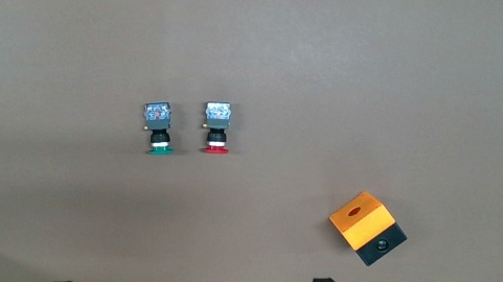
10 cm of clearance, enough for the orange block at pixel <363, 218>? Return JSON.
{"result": true}

